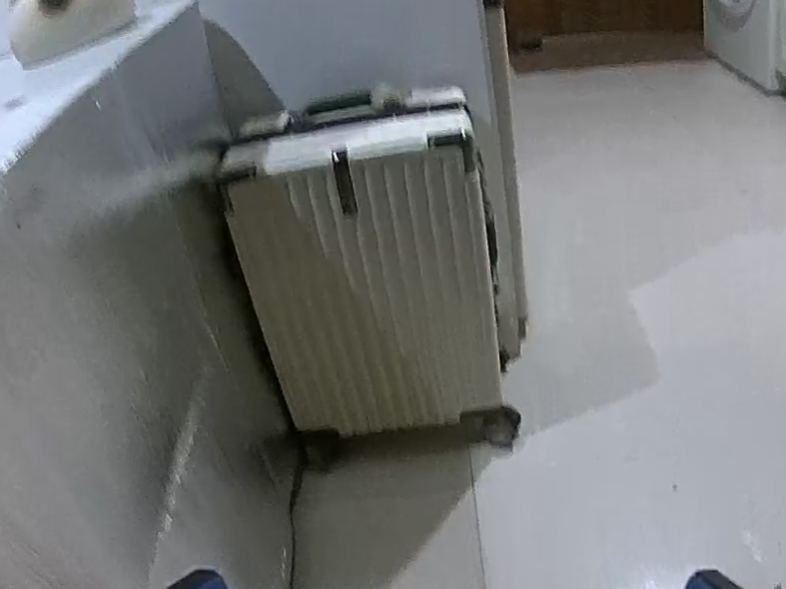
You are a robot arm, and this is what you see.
1. Before the grasp: does the suitcase @ (x=360, y=222) fit within a 600 mm grip aperture?
yes
2. Estimate the physical length of the suitcase @ (x=360, y=222) from the picture. Measure in mm. Tell me briefly.
About 526 mm, I think.
